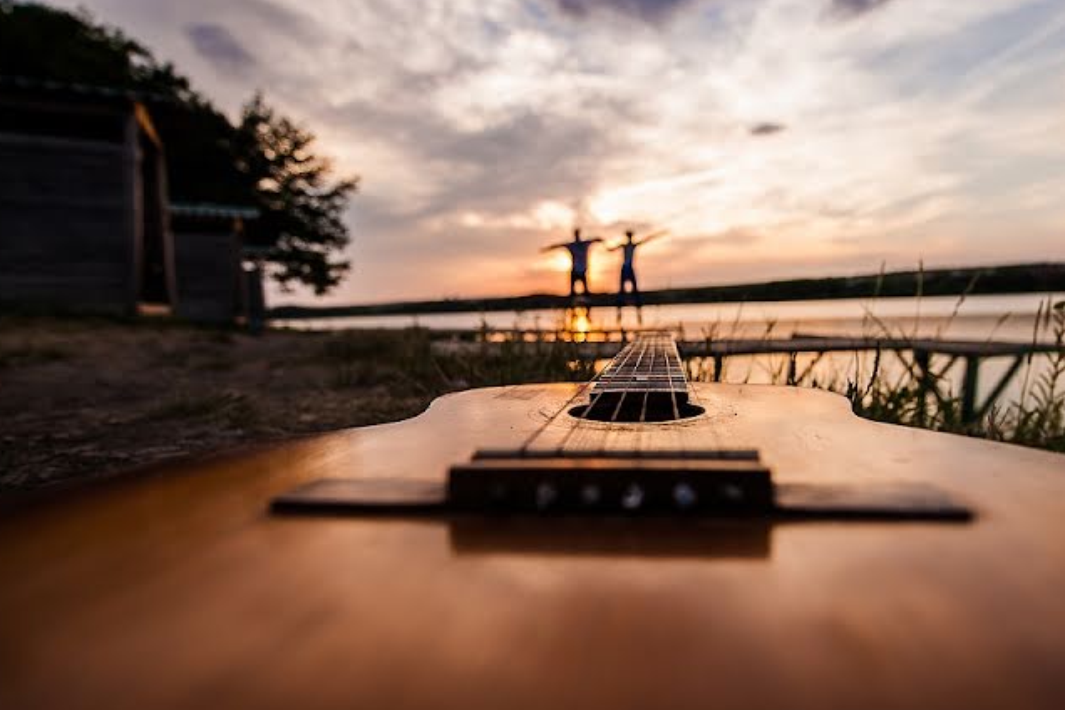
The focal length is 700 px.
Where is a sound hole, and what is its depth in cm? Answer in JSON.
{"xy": [637, 407], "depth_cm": 51.7}
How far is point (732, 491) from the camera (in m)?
0.323
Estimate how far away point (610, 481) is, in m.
0.323
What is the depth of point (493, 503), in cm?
32.7
